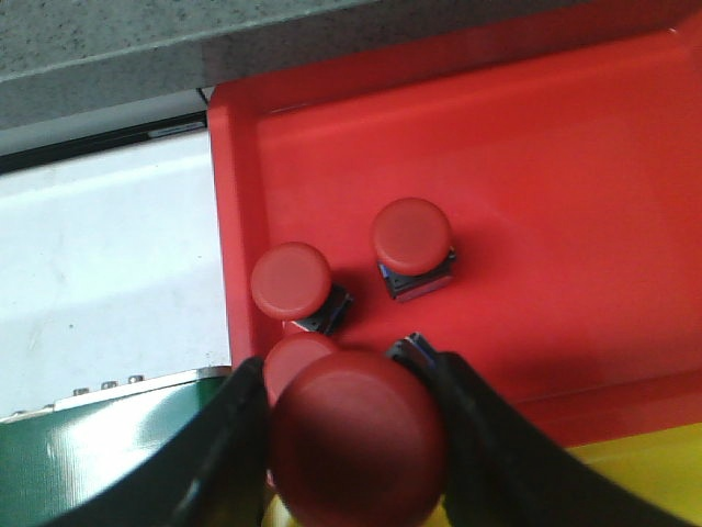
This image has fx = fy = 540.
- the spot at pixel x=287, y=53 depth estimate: 30.2 centimetres
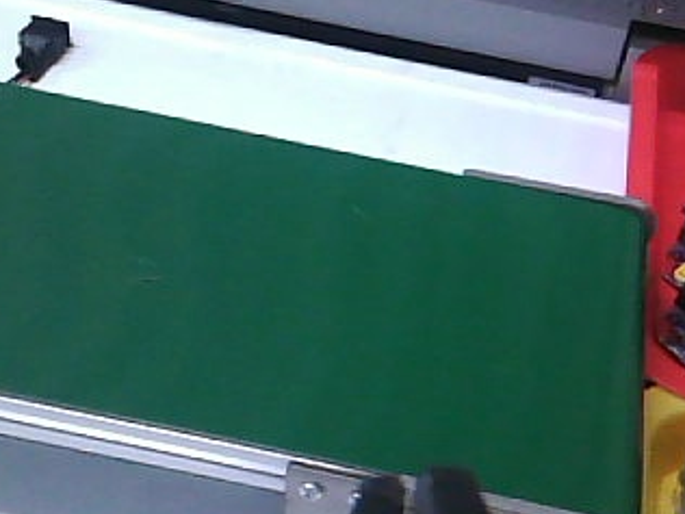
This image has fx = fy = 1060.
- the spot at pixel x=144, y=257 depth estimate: 38.6 centimetres
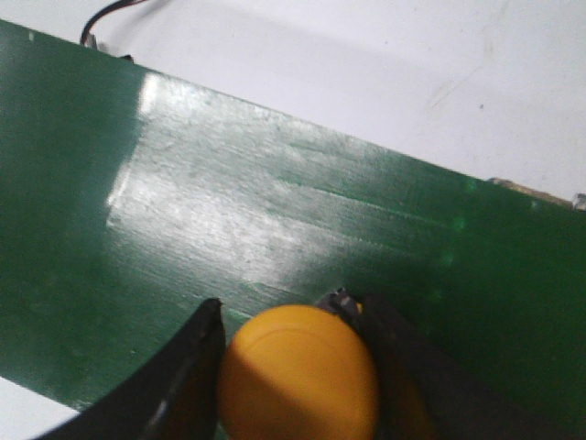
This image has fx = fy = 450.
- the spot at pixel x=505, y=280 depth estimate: 18.1 centimetres
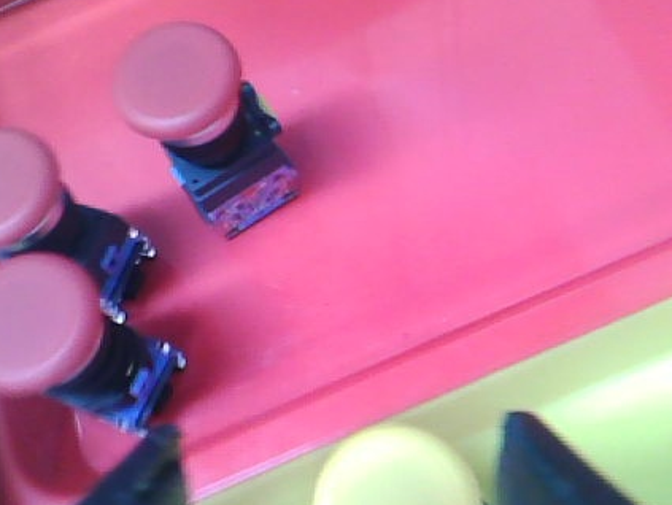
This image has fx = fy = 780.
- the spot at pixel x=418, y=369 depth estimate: 23.2 centimetres
